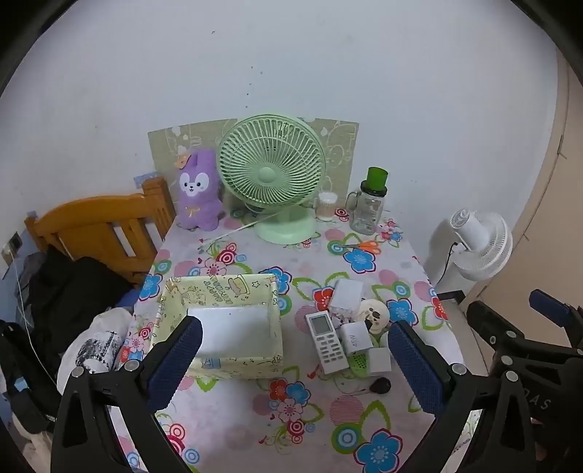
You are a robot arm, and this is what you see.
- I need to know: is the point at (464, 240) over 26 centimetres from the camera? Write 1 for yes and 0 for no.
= 1
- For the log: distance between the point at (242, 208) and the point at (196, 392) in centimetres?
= 54.3
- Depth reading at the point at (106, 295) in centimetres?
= 65.2
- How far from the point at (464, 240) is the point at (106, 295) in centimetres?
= 139.3
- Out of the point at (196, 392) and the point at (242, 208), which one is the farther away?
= point at (242, 208)
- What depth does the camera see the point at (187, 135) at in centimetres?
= 50.5
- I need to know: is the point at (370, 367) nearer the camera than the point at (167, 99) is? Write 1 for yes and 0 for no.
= 1
